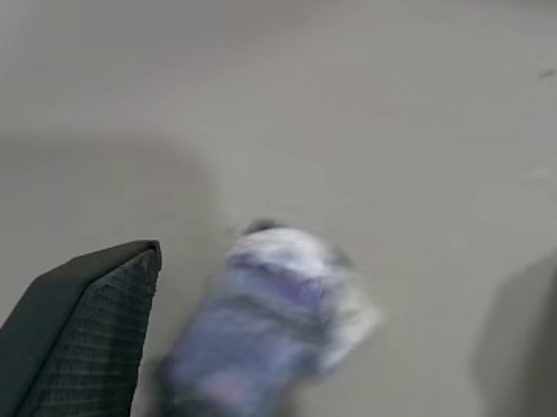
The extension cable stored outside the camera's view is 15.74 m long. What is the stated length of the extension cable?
15.74 m
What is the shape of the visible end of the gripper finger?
Angular and wedge-like
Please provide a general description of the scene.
A dark, ridged gripper finger extends into view at the lower left, above a plain grey surface. Near the bottom centre is a blurry item in purple, blue and white. Soft shadows fall across parts of the surface.
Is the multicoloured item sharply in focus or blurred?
Blurred
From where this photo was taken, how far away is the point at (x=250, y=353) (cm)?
Estimated at 8.8 cm.
